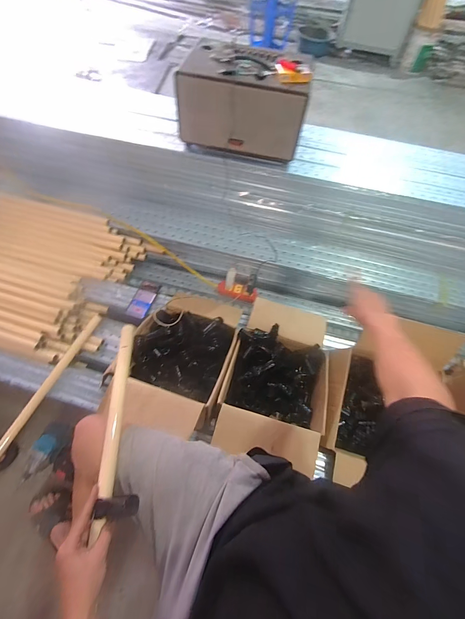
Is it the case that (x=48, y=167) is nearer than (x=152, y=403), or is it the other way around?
(x=152, y=403)

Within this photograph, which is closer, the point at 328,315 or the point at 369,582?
the point at 369,582

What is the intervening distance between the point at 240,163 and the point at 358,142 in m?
0.50

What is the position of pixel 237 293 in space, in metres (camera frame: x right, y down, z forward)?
(0.021, -0.064, 1.176)

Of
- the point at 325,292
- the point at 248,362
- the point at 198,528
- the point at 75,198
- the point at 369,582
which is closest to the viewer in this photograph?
the point at 369,582

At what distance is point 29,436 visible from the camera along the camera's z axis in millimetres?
834

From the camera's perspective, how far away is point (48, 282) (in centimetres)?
133.6

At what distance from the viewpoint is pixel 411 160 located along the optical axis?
1.13 meters

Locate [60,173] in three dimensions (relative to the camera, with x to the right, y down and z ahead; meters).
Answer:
(-0.744, -0.587, 1.263)

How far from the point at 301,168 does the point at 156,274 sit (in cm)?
69.9

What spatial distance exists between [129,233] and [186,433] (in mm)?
794

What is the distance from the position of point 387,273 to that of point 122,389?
1003 mm

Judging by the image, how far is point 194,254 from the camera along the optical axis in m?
1.17

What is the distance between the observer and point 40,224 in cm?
131.7

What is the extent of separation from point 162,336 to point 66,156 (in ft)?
3.01

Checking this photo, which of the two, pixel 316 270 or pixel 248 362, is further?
pixel 316 270

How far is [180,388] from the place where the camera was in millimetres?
921

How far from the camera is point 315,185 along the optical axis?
1.01 meters

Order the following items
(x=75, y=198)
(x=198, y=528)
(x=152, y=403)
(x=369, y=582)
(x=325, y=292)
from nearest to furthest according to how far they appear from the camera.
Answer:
(x=369, y=582)
(x=198, y=528)
(x=152, y=403)
(x=325, y=292)
(x=75, y=198)

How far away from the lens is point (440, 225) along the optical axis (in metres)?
1.02

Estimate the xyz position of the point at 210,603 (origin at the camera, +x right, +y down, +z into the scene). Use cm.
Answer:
(-3.0, 39.0, 38.7)

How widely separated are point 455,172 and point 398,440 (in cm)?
116.1

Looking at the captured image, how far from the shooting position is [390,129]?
214.0 cm
